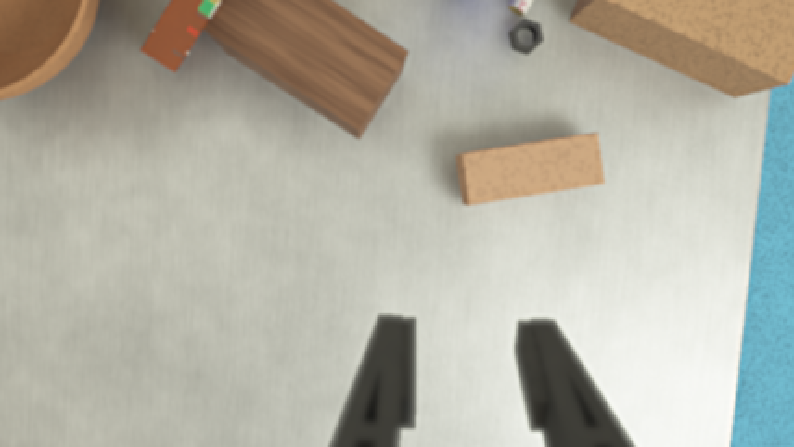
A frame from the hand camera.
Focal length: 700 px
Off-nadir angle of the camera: 4°
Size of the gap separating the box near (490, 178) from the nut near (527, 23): 4.8 cm
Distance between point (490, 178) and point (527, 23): 8.9 cm
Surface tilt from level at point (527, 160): 0°
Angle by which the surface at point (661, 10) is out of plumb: 89°
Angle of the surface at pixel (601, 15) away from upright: 0°
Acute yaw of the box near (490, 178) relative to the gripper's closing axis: 10°
